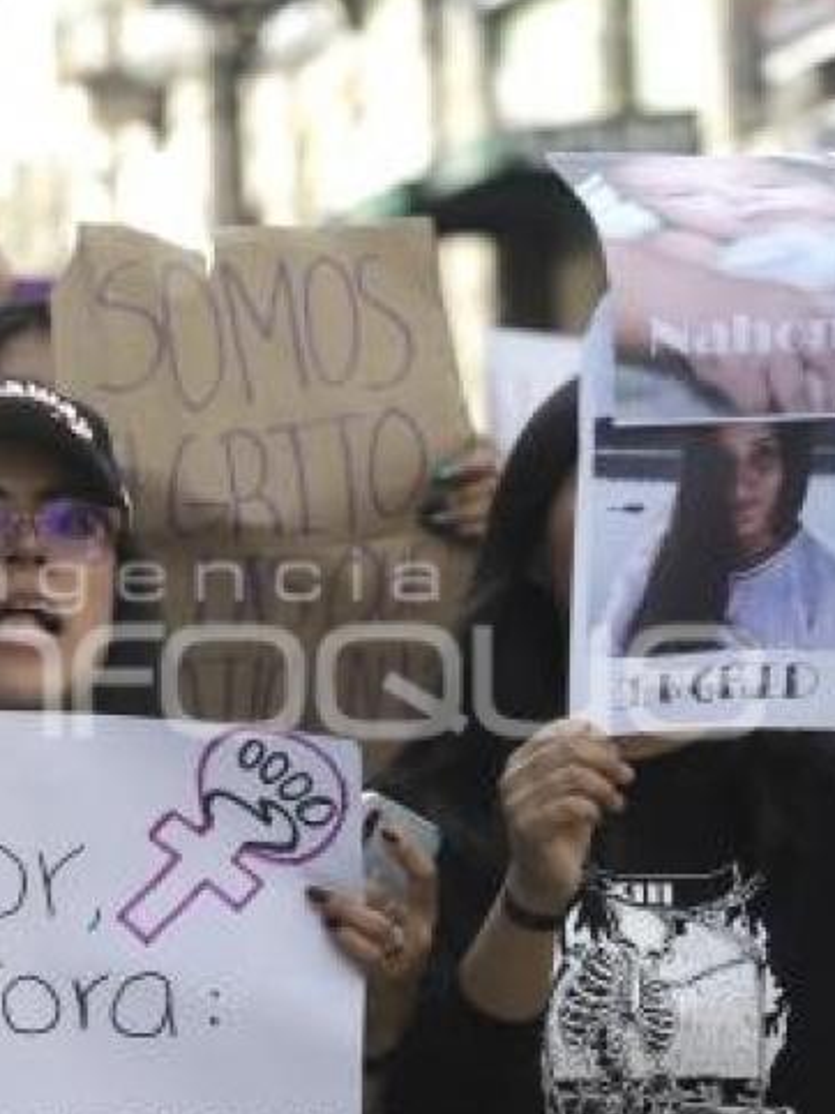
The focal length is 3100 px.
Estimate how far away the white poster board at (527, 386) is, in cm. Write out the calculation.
Endpoints: (503, 328), (504, 454)
Real size: about 20.2 cm
Size in the image = sqrt((504 - 503)^2 + (454 - 328)^2) = 126 px
Depth = focal length * real size / size in the image = 3100 * 20.2 / 126 = 497.0 cm
